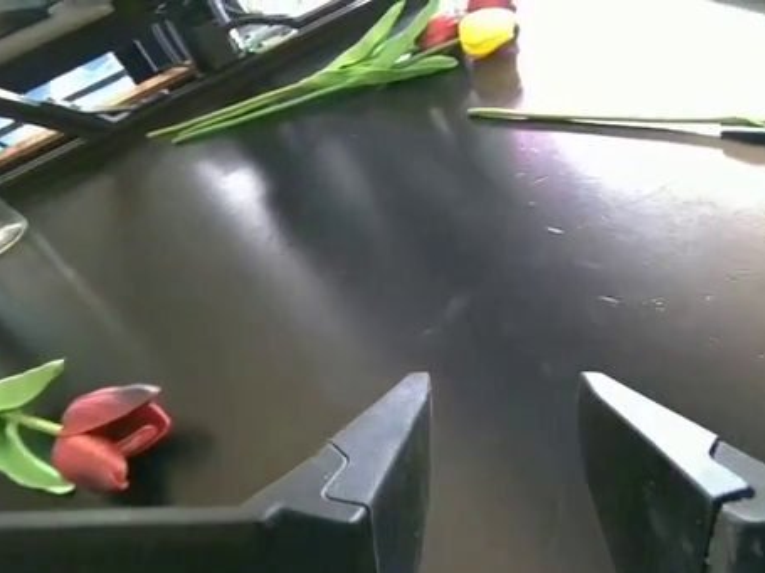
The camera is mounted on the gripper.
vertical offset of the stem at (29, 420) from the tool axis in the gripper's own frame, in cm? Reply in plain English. The gripper's vertical error to the stem at (29, 420), expressed in its own frame, is 9.4 cm down.
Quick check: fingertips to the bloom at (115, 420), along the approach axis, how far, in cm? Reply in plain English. The fingertips would draw even with the bloom at (115, 420) after a forward move of 11.1 cm.
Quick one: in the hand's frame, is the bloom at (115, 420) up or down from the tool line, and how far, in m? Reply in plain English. The up/down move of the end effector in its own frame that lines it up with the bloom at (115, 420) is 0.078 m down.
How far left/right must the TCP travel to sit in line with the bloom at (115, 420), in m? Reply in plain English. Measured sideways from the fingers, the position of the bloom at (115, 420) is 0.167 m left.
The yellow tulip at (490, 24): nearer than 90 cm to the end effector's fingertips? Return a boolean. True
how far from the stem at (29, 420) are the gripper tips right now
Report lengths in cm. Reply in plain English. The distance from the fingertips to the stem at (29, 420) is 28.3 cm.
